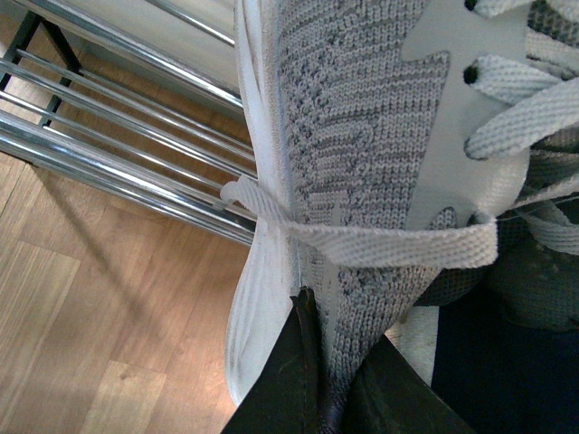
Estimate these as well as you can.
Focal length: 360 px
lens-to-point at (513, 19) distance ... 6 cm
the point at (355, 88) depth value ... 7 cm
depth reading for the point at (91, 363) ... 63 cm
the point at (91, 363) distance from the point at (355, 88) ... 72 cm
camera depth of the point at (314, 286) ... 8 cm
